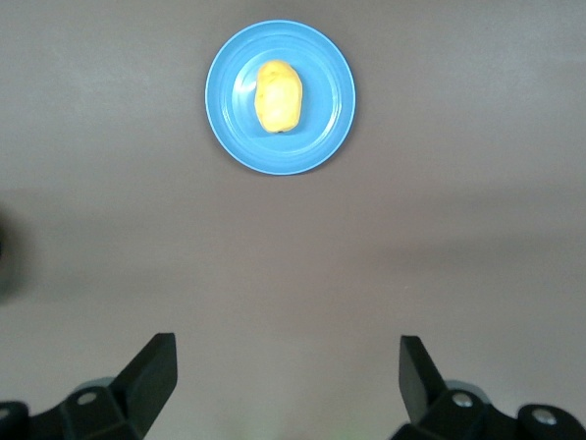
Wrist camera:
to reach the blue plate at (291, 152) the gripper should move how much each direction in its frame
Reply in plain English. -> Seen from the gripper's frame, the fingertips reach the blue plate by moving 21 millimeters to the left, 90 millimeters up and 379 millimeters forward.
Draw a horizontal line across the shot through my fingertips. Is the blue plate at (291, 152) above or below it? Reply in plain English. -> The blue plate at (291, 152) appears above the fingertips in the shot.
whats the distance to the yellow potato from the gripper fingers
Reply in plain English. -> The gap from the gripper tips to the yellow potato is around 371 millimeters.
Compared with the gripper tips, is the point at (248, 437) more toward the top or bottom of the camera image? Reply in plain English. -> The point at (248, 437) is nearer the bottom of the camera image than the gripper tips.
